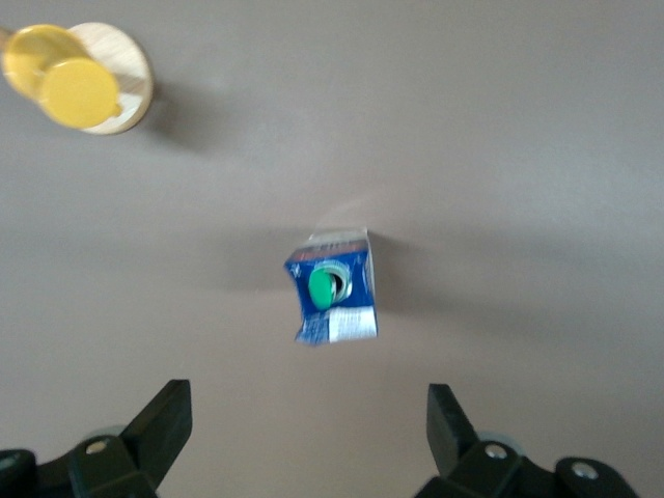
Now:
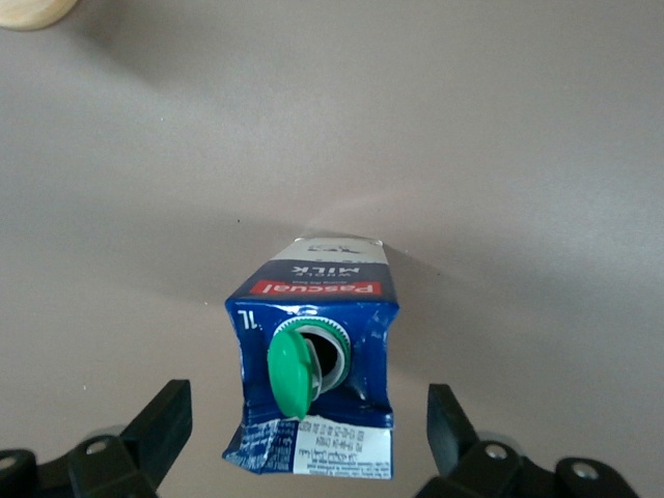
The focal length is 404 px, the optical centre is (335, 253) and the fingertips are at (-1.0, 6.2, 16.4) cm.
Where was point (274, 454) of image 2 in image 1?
[320, 331]
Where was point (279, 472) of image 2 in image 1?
[324, 340]
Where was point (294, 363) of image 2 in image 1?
[323, 282]
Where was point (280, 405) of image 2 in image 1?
[318, 306]
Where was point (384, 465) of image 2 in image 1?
[372, 326]
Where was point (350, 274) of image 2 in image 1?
[344, 245]
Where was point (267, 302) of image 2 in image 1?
[303, 262]
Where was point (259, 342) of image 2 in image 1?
[303, 283]
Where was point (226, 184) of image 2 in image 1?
[258, 208]
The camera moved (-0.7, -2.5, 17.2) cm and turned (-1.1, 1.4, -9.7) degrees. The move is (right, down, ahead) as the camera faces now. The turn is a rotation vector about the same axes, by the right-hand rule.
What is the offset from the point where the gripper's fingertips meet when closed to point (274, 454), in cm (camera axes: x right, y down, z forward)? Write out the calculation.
Same point in image 1: (320, 331)
Lens distortion: small
Without the rotation = (320, 331) rotated by (1.1, -1.4, 9.7) degrees = (298, 319)
Disparity in y = 319 − 454 = -135 px
Pixels from centre = 319 − 253 = 66 px
Depth = (focal length × move down − pixels from centre × move ahead) / disparity = (404 × (-2.5) − 66 × 17.2) / (-135) = (-1010 − 1135.2) / (-135) = -2145.2 / (-135) = 15.9 cm
Right of the camera = (x − centre x) × depth / focal length = (274 − 335) × 15.9 / 404 = -2.4 cm
Down from the camera = (y − centre y) × depth / focal length = (454 − 253) × 15.9 / 404 = 7.9 cm
From the fingertips = (right, down, depth) − fingertips = (-2.4, 7.9, 15.9) − (-1.0, 6.2, 16.4) = (-1.4, 1.7, -0.5) cm
Between the fingers? maybe
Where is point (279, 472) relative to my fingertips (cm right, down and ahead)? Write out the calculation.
Same point in image 1: (324, 340)
Lens distortion: small
Without the rotation = (324, 340) rotated by (1.1, -1.4, 9.7) degrees = (300, 328)
Disparity in y = 328 − 472 = -144 px
Pixels from centre = 328 − 253 = 75 px
Depth = (focal length × move down − pixels from centre × move ahead) / disparity = (404 × (-2.5) − 75 × 17.2) / (-144) = (-1010 − 1290) / (-144) = -2300 / (-144) = 16.0 cm
Right of the camera = (x − centre x) × depth / focal length = (279 − 335) × 16.0 / 404 = -2.2 cm
Down from the camera = (y − centre y) × depth / focal length = (472 − 253) × 16.0 / 404 = 8.7 cm
From the fingertips = (right, down, depth) − fingertips = (-2.2, 8.7, 16.0) − (-1.0, 6.2, 16.4) = (-1.2, 2.5, -0.4) cm
Between the fingers? no
